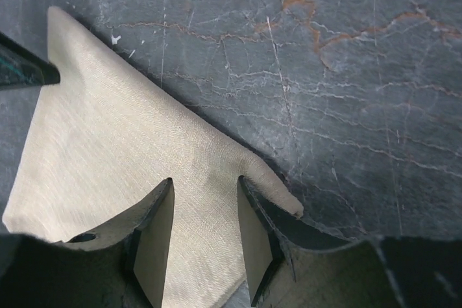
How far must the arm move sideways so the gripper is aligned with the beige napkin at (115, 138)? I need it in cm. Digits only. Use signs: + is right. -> -7
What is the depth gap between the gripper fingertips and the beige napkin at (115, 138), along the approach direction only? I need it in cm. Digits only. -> 6
